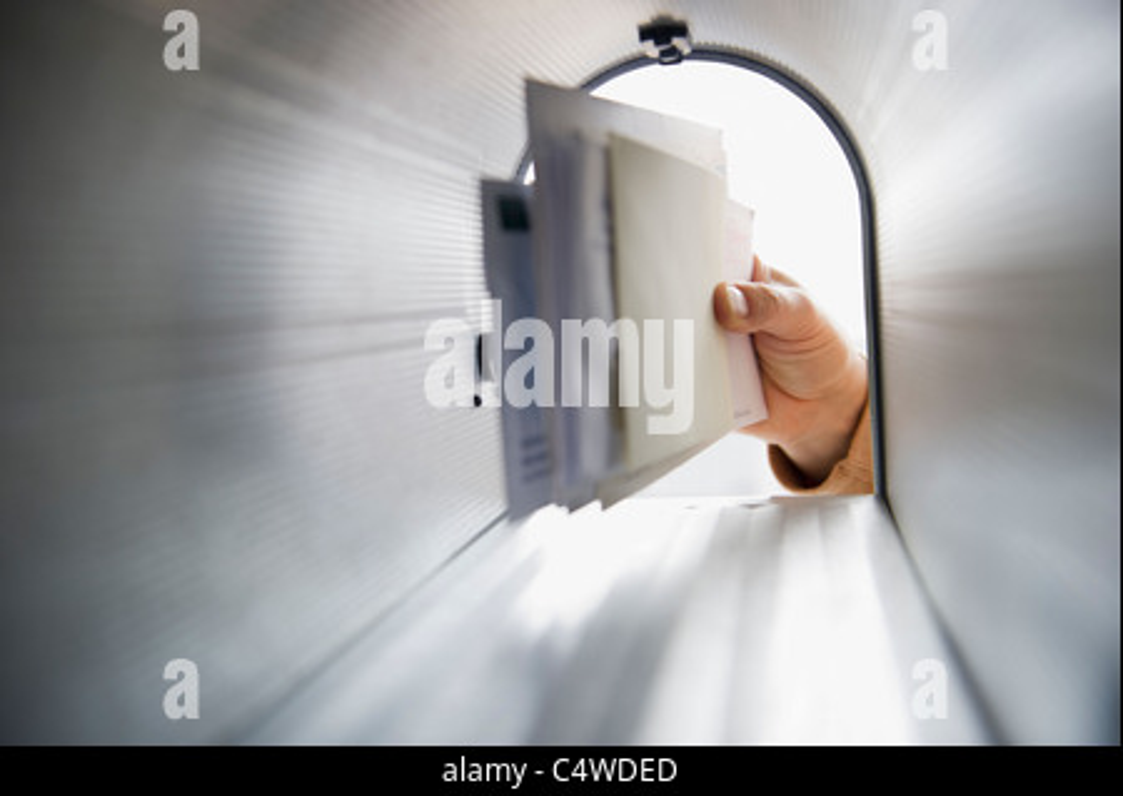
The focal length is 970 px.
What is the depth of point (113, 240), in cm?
26.1
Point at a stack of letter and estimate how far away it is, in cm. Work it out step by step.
Location: (612, 303)
Edge pixels: (607, 502), (617, 103)
Apparent size = √((617 − 607)² + (502 − 103)²) = 399 px
Actual size ≈ 15.0 cm
Depth = focal length × actual size ÷ apparent size = 970 × 15.0 ÷ 399 = 36.5 cm
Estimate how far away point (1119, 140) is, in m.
0.21
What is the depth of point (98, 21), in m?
0.26
